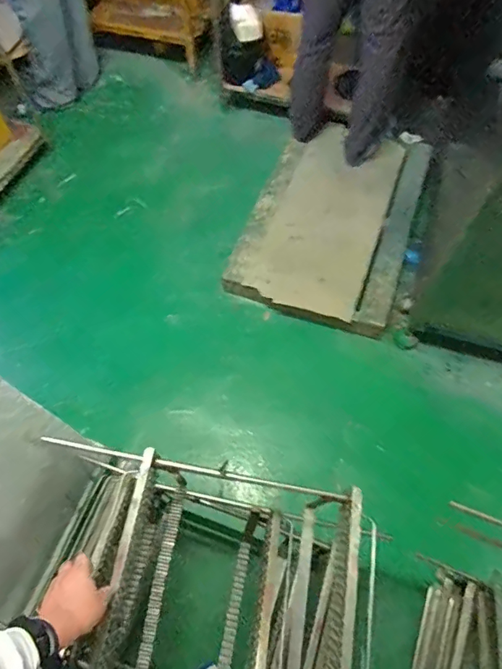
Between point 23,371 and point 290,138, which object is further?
point 290,138

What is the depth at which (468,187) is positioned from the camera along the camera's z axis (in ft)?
5.536

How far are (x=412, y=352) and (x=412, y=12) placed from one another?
1.292m

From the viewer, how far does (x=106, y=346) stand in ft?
5.815

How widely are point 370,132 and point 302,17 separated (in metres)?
0.585

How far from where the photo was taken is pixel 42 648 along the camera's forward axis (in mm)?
514

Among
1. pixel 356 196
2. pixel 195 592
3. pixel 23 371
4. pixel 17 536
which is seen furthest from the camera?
pixel 356 196

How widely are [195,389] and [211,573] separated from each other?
25.01 inches

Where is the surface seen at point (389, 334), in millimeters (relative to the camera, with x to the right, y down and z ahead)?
(549, 1, 1745)

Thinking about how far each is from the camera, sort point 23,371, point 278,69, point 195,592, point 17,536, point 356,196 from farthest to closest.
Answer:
point 278,69 > point 356,196 > point 23,371 > point 195,592 > point 17,536

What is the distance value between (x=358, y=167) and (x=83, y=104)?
60.51 inches

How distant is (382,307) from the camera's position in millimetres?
1657

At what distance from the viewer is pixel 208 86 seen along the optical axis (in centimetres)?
232.4

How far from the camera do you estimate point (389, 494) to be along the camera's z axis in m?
1.672

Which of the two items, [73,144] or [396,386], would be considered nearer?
[396,386]

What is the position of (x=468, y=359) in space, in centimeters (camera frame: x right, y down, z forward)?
(82.4, 9.5, 166.8)

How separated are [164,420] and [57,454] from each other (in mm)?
548

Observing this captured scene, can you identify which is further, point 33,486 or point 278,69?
point 278,69

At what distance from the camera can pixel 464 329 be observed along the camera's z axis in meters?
1.624

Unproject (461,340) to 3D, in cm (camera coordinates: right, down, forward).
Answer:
(78.9, 2.4, 165.3)

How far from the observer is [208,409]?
1693 mm

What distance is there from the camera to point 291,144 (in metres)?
2.092

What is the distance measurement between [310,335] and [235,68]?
1.430 metres
